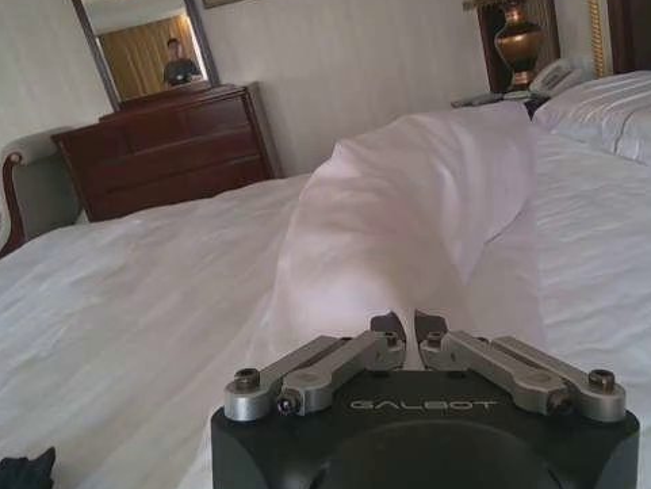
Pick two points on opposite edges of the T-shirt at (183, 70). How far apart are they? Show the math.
Physical span ≈ 20.7 cm
Edge pixels: (164, 74), (196, 68)
Span in pixels = sqrt((196 - 164)^2 + (74 - 68)^2) = 33 px
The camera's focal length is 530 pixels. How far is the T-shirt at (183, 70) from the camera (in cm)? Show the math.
Depth = focal length * physical span / span in pixels = 530 * 20.7 / 33 = 332.5 cm
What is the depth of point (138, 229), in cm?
149.3
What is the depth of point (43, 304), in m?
1.09
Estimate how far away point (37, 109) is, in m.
3.37
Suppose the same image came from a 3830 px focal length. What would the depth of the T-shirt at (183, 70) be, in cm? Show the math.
Depth = focal length * physical span / span in pixels = 3830 * 20.7 / 33 = 2402.5 cm
